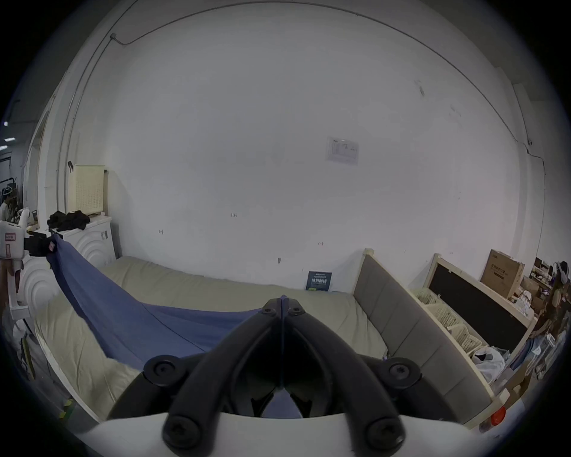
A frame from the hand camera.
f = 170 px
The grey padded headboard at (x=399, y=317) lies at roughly 58.4 cm from the camera.
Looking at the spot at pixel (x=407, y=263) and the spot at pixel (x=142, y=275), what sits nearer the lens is the spot at pixel (x=142, y=275).
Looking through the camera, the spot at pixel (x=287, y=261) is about 119.9 cm away.
